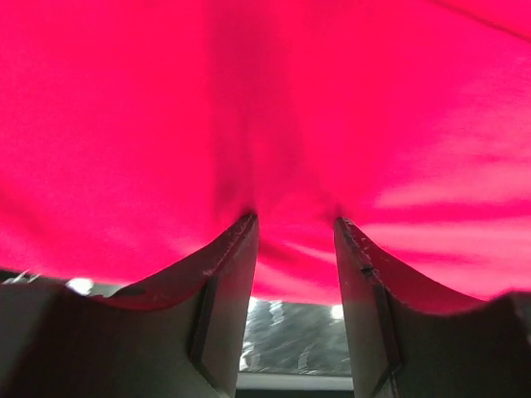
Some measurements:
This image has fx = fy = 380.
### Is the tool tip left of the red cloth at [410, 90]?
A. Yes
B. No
A. Yes

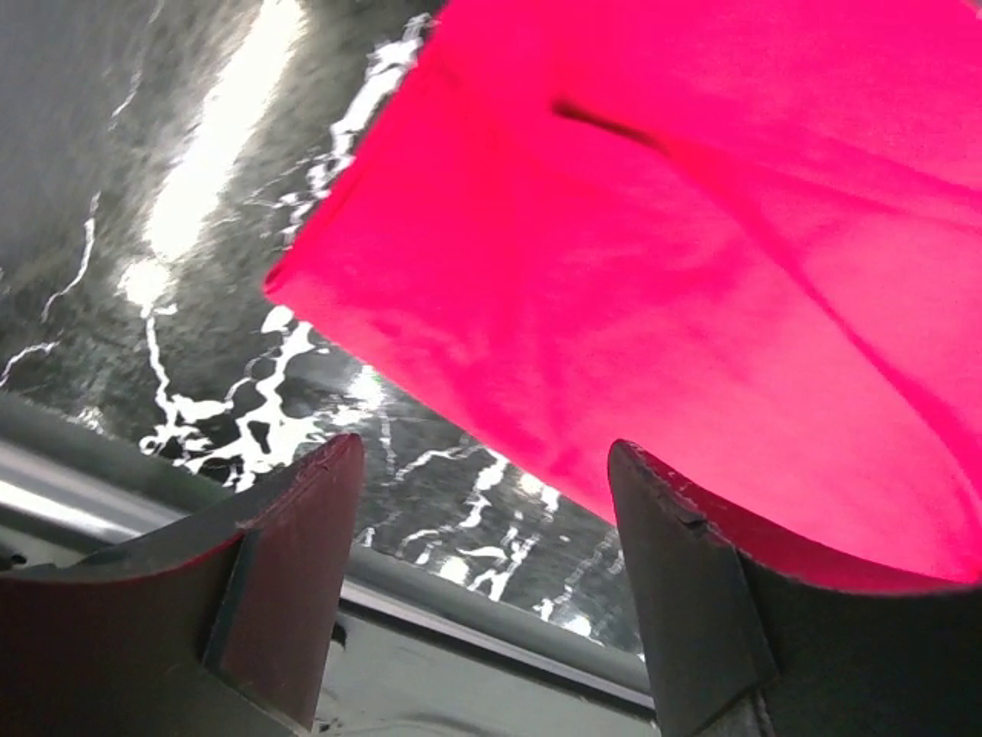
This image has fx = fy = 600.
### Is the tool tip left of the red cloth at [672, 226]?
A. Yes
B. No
A. Yes

